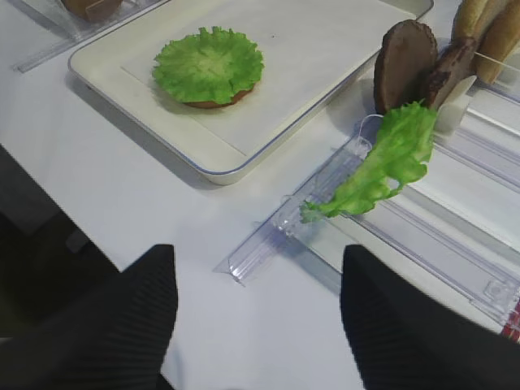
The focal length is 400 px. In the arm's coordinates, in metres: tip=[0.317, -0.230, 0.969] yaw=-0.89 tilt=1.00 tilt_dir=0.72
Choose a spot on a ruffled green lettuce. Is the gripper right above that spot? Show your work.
Ruffled green lettuce: pixel (205, 67)
Going straight down, the gripper lands at: (273, 373)
Gap right in the image ≈ -0.068 m
Gap up in the image ≈ 0.292 m
Image right, in the arm's axes = (cos(yaw), sin(yaw)) = (cos(-0.89), sin(-0.89)) = (0.629, -0.777)
Image up, in the arm's axes = (-sin(yaw), cos(yaw)) = (0.777, 0.629)
Move = gap right · image right + gap up · image up = -0.068 · (0.629, -0.777) + 0.292 · (0.777, 0.629) = (0.184, 0.237) m
Target = tip + move = (0.317, -0.230) + (0.184, 0.237) = (0.501, 0.007) m
Length of the move = √(0.184² + 0.237²) = 0.300 m
Lined up (within 0.02 m)? 0.300 ≥ 0.02, so no
